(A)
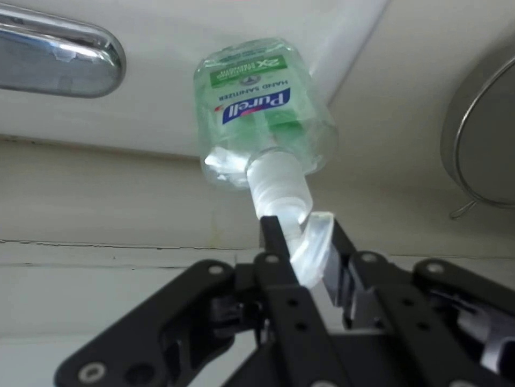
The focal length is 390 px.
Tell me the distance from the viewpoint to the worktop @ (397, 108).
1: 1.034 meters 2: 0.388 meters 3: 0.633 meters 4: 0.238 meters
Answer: 2: 0.388 meters
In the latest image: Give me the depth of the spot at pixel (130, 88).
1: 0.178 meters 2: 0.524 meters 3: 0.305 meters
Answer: 3: 0.305 meters
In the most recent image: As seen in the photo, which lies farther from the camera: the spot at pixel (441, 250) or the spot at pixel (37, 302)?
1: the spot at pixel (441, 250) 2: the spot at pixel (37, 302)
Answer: 1: the spot at pixel (441, 250)
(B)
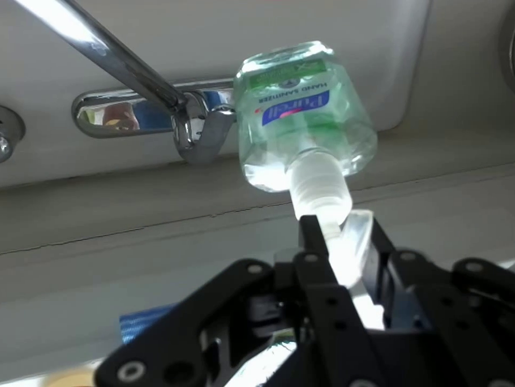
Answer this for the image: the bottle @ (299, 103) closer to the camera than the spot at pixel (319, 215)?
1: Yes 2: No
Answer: 2: No
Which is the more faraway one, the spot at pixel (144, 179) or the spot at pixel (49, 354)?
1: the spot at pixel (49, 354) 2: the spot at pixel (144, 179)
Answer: 2: the spot at pixel (144, 179)
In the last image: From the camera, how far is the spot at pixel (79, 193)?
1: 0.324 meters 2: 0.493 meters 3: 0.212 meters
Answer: 2: 0.493 meters
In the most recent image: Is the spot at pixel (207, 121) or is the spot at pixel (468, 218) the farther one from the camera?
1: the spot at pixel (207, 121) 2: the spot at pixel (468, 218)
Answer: 2: the spot at pixel (468, 218)
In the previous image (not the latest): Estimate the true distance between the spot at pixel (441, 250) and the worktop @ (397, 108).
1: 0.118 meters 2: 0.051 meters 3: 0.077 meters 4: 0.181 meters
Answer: 4: 0.181 meters
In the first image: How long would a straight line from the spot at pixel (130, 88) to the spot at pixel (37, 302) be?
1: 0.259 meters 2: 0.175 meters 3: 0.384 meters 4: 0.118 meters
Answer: 2: 0.175 meters
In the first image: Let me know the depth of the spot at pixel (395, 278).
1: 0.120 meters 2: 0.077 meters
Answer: 1: 0.120 meters
